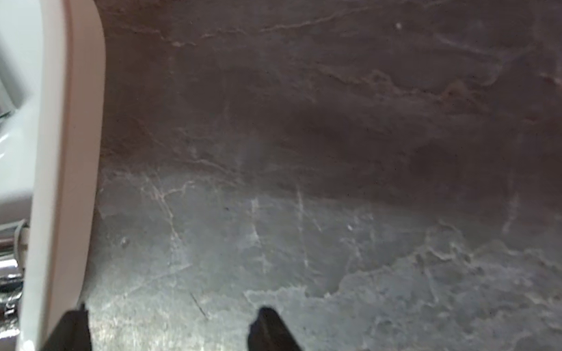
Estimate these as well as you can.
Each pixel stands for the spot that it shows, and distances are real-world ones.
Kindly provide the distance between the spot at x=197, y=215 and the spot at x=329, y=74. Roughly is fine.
About 6cm.

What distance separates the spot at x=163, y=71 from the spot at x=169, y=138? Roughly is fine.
About 2cm.

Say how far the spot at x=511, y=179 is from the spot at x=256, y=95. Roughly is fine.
About 8cm.

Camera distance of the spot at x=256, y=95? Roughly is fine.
About 16cm.

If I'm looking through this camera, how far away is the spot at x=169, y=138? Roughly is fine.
About 16cm.

